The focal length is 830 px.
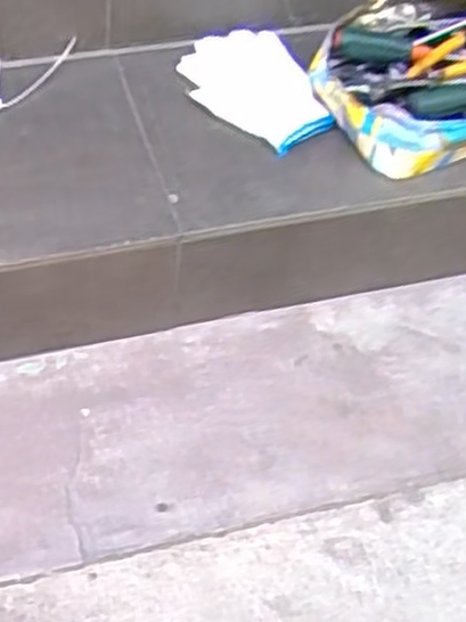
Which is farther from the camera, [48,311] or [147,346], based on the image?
[147,346]

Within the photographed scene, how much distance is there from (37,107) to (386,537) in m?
0.61

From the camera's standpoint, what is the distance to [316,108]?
97.8 centimetres

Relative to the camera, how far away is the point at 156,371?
3.131 ft

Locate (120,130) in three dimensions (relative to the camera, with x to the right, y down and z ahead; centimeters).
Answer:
(-12.8, -19.6, 96.6)

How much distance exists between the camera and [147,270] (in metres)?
0.89

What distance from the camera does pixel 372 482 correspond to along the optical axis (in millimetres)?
893

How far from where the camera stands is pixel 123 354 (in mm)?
968

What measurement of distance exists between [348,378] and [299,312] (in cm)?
10.4

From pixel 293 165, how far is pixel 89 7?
276 mm

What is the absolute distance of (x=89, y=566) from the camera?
0.80 meters

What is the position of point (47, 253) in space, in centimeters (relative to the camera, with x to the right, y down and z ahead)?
(-18.6, -5.6, 83.9)

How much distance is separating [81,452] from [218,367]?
0.19m

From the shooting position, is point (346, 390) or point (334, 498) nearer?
point (334, 498)

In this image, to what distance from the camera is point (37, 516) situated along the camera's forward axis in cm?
82.2

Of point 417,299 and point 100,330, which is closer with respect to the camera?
point 100,330

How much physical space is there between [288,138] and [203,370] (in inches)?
10.61

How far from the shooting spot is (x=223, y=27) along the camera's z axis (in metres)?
1.02

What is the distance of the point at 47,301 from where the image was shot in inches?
34.19

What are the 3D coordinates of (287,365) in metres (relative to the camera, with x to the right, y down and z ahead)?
(0.063, 0.065, 0.980)

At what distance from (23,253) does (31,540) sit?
289mm
